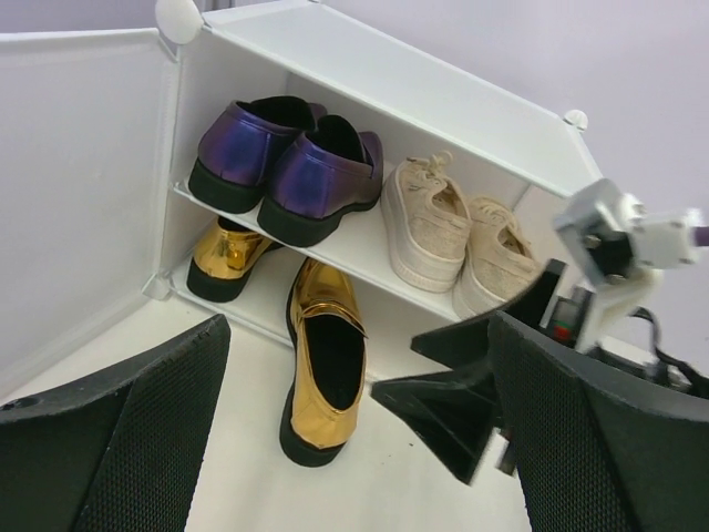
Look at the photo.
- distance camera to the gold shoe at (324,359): 44.4 cm
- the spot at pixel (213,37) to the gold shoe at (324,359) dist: 31.6 cm
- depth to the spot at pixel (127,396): 8.5 cm
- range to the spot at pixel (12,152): 27.8 cm
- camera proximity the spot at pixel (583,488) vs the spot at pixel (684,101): The spot at pixel (583,488)
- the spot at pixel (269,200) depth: 43.5 cm
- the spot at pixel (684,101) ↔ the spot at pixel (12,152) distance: 74.0 cm
